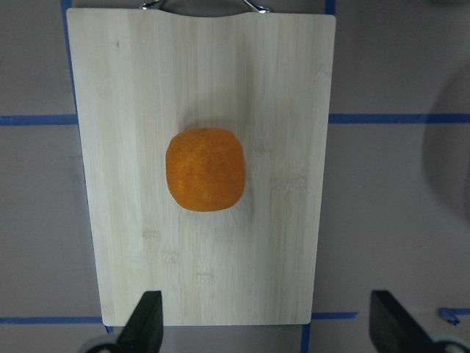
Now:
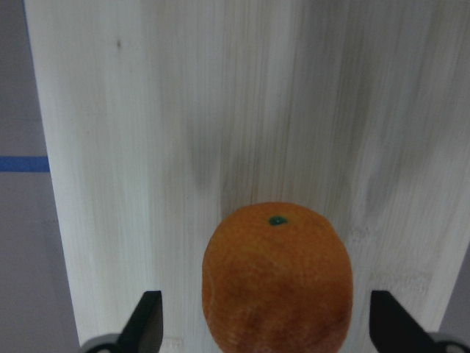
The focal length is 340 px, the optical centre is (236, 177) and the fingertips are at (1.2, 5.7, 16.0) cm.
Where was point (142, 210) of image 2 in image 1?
[132, 141]
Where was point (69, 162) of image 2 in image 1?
[90, 113]
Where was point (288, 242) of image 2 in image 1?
[206, 134]
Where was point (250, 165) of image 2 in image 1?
[192, 110]
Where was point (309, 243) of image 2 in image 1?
[218, 136]
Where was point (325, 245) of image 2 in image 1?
[227, 138]
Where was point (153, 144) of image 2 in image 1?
[137, 100]
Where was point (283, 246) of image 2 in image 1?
[203, 136]
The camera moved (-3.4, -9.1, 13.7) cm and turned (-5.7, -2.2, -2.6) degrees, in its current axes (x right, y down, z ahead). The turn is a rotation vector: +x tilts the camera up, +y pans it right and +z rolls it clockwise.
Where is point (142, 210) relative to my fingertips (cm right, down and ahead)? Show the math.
Match in image 1: (132, 141)
Lens distortion: small
Corrected for the turn = (132, 141) rotated by (5.7, 2.2, 2.6) degrees = (147, 102)
Disparity in y = 102 - 210 = -108 px
Pixels from centre = 102 - 177 = -75 px
Depth = (focal length * move down - pixels from centre * move ahead) / disparity = (340 * (-9.1) - (-75) * 13.7) / (-108) = (-3094 - (-1027.5)) / (-108) = -2066.5 / (-108) = 19.1 cm
Right of the camera = (x - centre x) * depth / focal length = (142 - 236) * 19.1 / 340 = -5.3 cm
Down from the camera = (y - centre y) * depth / focal length = (210 - 177) * 19.1 / 340 = 1.9 cm
Offset = (right, down, depth) - fingertips = (-5.3, 1.9, 19.1) - (1.2, 5.7, 16.0) = (-6.5, -3.8, 3.1) cm
Between the fingers? no
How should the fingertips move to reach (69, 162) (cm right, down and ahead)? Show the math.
Match in image 1: (90, 113)
Lens distortion: small
Corrected for the turn = (90, 113) rotated by (5.7, 2.2, 2.6) degrees = (106, 72)
Disparity in y = 72 - 162 = -90 px
Pixels from centre = 72 - 177 = -105 px
Depth = (focal length * move down - pixels from centre * move ahead) / disparity = (340 * (-9.1) - (-105) * 13.7) / (-90) = (-3094 - (-1438.5)) / (-90) = -1655.5 / (-90) = 18.4 cm
Right of the camera = (x - centre x) * depth / focal length = (69 - 236) * 18.4 / 340 = -9.0 cm
Down from the camera = (y - centre y) * depth / focal length = (162 - 177) * 18.4 / 340 = -0.8 cm
Offset = (right, down, depth) - fingertips = (-9.0, -0.8, 18.4) - (1.2, 5.7, 16.0) = (-10.2, -6.5, 2.4) cm
Between the fingers? no
